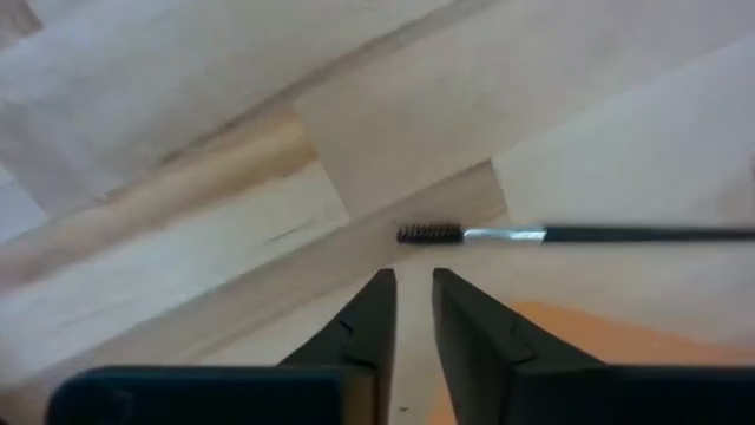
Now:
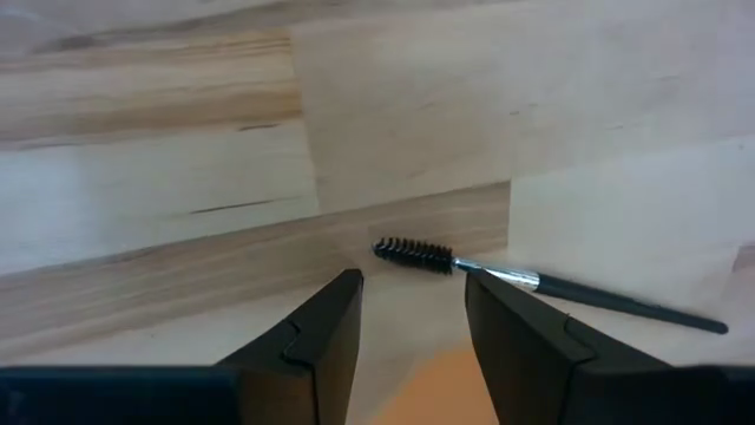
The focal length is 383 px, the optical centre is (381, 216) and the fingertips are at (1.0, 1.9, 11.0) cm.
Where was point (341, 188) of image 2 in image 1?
[362, 197]
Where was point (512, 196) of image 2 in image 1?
[496, 171]
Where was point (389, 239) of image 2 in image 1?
[406, 228]
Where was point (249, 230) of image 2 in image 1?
[307, 245]
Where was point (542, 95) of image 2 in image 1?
[494, 85]
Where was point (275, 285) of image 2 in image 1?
[336, 281]
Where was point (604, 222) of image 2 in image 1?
[590, 169]
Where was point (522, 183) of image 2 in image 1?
[501, 158]
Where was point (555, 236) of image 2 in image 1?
[548, 192]
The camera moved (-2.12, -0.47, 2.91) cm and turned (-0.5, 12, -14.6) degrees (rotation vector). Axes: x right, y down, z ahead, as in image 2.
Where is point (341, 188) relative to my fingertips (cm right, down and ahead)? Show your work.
Same point in image 1: (362, 197)
Lens distortion: small
With the camera's turn undone = (362, 197) rotated by (0.5, -12, 14.6) degrees = (287, 178)
Parallax in x = 287 - 341 = -54 px
Pixels from centre = 287 - 381 = -94 px
Depth = (focal length * move right - pixels from centre * move ahead) / parallax = (383 * (-2.12) - (-94) * 2.91) / (-54) = (-811.96 - (-273.54)) / (-54) = -538.42 / (-54) = 10.0 cm
Right of the camera = (x - centre x) * depth / focal length = (341 - 381) * 10.0 / 383 = -1.0 cm
Down from the camera = (y - centre y) * depth / focal length = (188 - 216) * 10.0 / 383 = -0.7 cm
Offset = (right, down, depth) - fingertips = (-1.0, -0.7, 10.0) - (1.0, 1.9, 11.0) = (-2.0, -2.6, -1.0) cm
Between the fingers? no
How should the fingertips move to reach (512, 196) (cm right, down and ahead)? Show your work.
Same point in image 1: (496, 171)
Lens distortion: small
With the camera's turn undone = (496, 171) rotated by (0.5, -12, 14.6) degrees = (421, 189)
Parallax in x = 421 - 512 = -91 px
Pixels from centre = 421 - 381 = 40 px
Depth = (focal length * move right - pixels from centre * move ahead) / parallax = (383 * (-2.12) - 40 * 2.91) / (-91) = (-811.96 - 116.4) / (-91) = -928.36 / (-91) = 10.2 cm
Right of the camera = (x - centre x) * depth / focal length = (512 - 381) * 10.2 / 383 = 3.5 cm
Down from the camera = (y - centre y) * depth / focal length = (196 - 216) * 10.2 / 383 = -0.5 cm
Offset = (right, down, depth) - fingertips = (3.5, -0.5, 10.2) - (1.0, 1.9, 11.0) = (2.5, -2.4, -0.8) cm
Between the fingers? no
